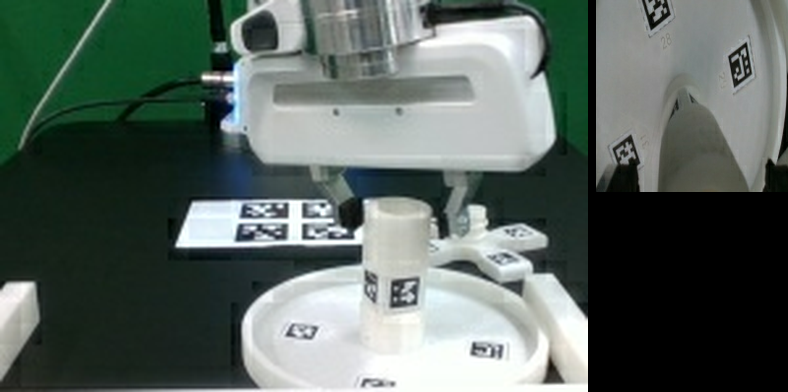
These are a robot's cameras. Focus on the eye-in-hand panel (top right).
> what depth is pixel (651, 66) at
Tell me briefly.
Roughly 0.148 m from the viewpoint.
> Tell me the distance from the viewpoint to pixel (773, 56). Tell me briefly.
About 0.156 m.
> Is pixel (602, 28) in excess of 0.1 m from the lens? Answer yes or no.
Yes
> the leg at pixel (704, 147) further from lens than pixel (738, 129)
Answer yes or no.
No
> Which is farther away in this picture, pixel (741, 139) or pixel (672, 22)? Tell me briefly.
Pixel (741, 139) is the more distant one.
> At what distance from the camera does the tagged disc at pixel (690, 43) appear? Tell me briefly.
Approximately 0.149 m.
